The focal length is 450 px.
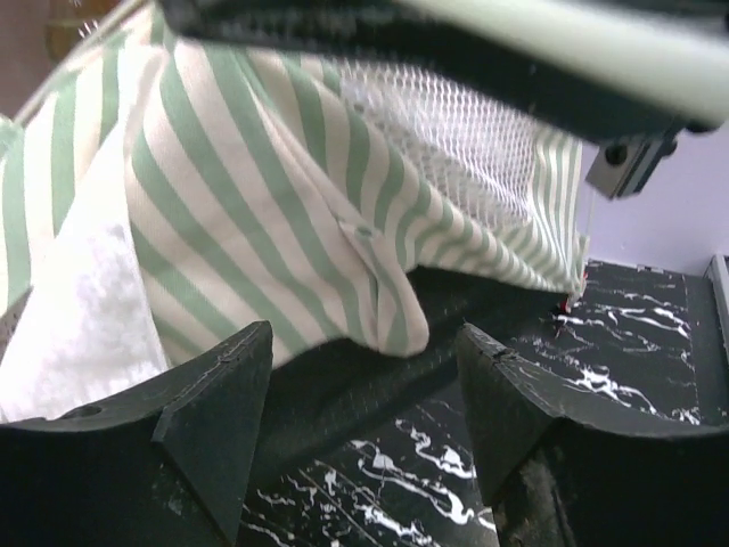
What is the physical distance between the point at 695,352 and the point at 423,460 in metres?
0.339

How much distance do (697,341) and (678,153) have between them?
0.859 ft

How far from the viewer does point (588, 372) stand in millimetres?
473

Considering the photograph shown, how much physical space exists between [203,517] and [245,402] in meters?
0.033

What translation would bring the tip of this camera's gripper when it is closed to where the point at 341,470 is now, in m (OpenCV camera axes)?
(-0.020, 0.152, 0.244)

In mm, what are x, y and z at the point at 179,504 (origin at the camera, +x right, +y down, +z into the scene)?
(-33, 40, 78)

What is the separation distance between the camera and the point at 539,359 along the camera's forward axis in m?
0.491

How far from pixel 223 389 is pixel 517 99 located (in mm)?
83

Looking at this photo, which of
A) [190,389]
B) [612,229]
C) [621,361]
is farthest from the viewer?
[612,229]

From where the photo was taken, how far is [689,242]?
0.646m

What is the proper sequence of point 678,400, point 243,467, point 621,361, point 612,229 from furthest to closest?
point 612,229 > point 621,361 > point 678,400 > point 243,467

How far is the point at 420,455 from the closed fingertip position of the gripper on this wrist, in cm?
29.5

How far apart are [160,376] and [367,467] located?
1.102 ft

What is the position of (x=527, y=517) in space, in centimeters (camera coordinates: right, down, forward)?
(3.0, 4.4, 8.1)

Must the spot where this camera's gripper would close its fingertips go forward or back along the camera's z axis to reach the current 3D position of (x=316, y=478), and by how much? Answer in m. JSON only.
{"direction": "forward", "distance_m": 0.239}

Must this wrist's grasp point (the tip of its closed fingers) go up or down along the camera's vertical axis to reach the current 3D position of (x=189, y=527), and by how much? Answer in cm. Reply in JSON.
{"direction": "down", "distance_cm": 2.8}

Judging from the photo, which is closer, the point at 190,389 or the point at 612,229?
the point at 190,389

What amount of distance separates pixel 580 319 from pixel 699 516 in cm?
54.9

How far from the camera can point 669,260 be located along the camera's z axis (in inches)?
26.36

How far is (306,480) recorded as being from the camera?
1.268ft

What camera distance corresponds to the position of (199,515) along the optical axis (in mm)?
87

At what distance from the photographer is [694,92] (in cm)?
7.1

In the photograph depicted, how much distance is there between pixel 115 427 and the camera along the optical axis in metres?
0.063

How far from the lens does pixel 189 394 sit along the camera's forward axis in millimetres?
85

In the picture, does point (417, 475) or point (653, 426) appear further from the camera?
point (417, 475)

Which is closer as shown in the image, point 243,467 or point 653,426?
point 653,426

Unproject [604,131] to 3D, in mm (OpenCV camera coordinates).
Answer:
(39, -24, 72)
